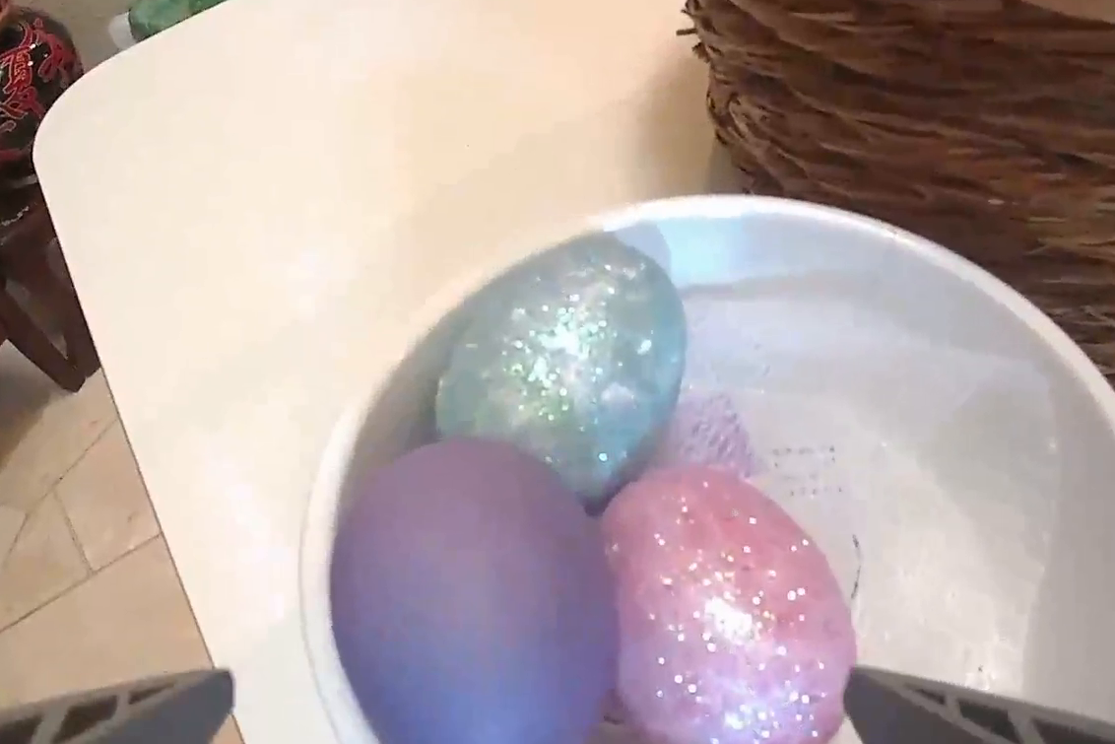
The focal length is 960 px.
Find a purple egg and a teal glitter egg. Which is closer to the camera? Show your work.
Purple egg: pixel (472, 629), depth: about 12.0 cm
Teal glitter egg: pixel (562, 363), depth: about 15.9 cm
Comparison: 12.0 < 15.9
Answer: purple egg
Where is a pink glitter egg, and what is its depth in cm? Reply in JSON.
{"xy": [732, 623], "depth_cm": 13.7}
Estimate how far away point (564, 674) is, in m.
0.124
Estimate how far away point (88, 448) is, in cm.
119.7
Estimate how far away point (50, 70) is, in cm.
103.7
